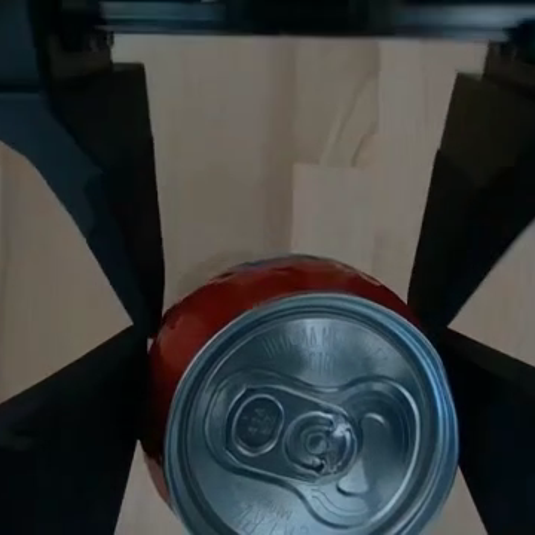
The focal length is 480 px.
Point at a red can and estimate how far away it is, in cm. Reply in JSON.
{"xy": [290, 436], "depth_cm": 8.8}
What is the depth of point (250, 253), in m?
0.245
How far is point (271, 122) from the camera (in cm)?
24.7
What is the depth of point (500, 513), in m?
0.079
